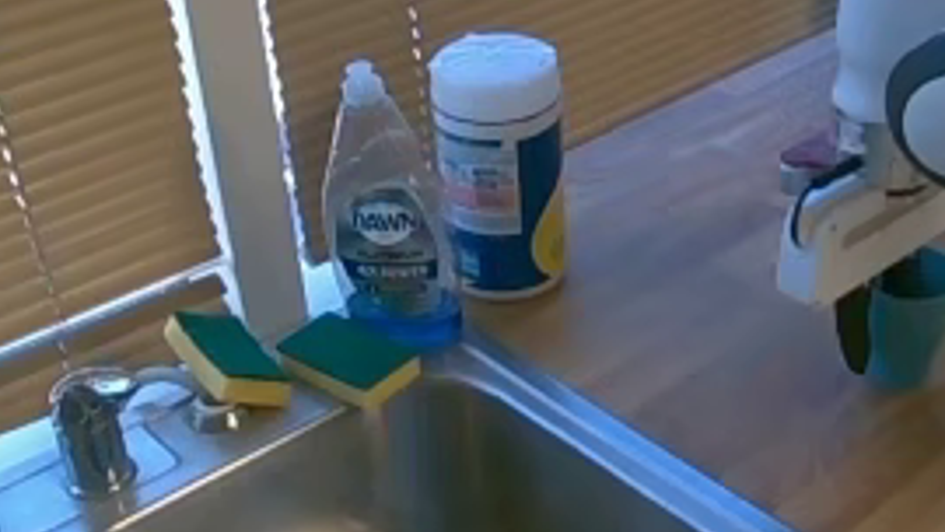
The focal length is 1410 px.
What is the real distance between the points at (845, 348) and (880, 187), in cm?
15.2
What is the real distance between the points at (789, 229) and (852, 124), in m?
0.083
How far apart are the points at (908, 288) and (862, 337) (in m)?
0.055
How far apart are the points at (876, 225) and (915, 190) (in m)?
0.036
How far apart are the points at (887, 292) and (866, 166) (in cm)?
15.4
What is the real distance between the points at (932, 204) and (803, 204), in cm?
13.8
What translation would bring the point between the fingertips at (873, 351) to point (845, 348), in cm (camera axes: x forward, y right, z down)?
-2.2, -2.5, -0.5
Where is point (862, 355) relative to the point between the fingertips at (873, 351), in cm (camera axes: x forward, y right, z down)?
-3.4, -1.4, -0.1
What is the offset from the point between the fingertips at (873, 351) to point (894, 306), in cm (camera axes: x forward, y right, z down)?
-0.6, 1.5, -3.5
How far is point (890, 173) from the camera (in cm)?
95.8
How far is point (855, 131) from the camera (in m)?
0.957
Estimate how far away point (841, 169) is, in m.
0.956
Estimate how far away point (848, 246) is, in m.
0.970
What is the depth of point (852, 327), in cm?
104.3
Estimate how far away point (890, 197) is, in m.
0.981
